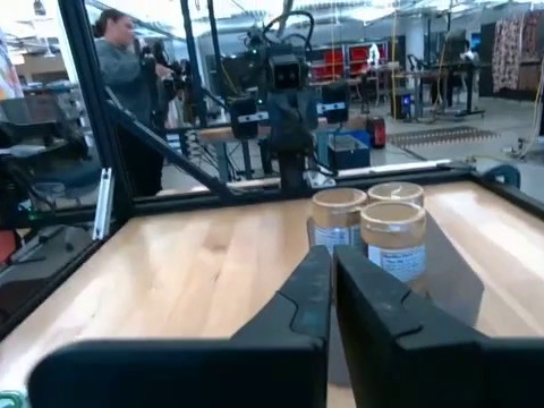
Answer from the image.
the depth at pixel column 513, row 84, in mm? Pixel column 513, row 84 lies at roughly 3576 mm from the camera.
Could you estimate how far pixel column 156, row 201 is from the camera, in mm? The estimated depth of pixel column 156, row 201 from the camera is 794 mm.
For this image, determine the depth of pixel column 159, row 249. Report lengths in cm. In this image, the depth of pixel column 159, row 249 is roughly 58.6 cm.
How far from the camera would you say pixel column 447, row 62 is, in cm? In this image, the depth of pixel column 447, row 62 is roughly 407.2 cm.
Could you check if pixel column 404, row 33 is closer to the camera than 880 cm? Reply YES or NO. YES
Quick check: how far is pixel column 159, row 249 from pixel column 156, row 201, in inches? As the crow flies, pixel column 159, row 249 to pixel column 156, row 201 is 9.1 in.
